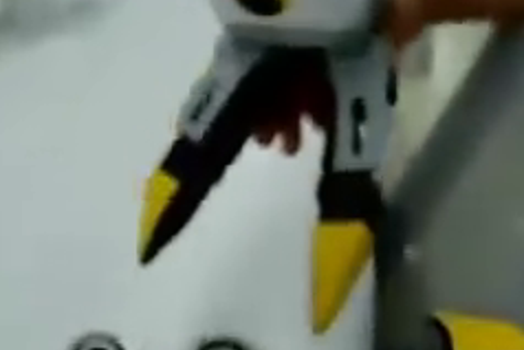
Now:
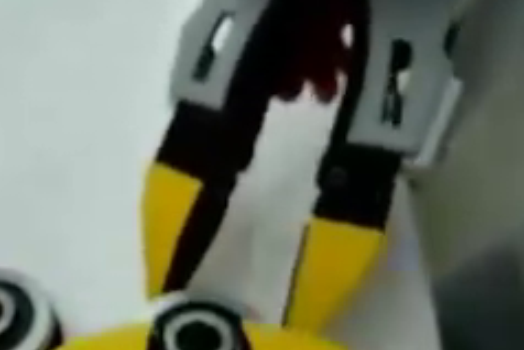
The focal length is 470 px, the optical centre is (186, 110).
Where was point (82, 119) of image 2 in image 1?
hidden
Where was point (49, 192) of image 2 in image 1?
[127, 272]
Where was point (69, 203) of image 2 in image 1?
[141, 280]
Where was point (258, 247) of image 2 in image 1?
[262, 315]
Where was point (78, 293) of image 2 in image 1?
[147, 341]
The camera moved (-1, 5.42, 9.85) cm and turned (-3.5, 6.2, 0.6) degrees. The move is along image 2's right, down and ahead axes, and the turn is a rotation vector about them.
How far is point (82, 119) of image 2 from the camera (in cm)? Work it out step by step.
Same point in image 1: hidden, so can't triangulate
Estimated depth ≈ 25.5 cm
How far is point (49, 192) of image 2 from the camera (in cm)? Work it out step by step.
Same point in image 1: (127, 272)
Lens distortion: too large to triangulate
Estimated depth ≈ 20.3 cm
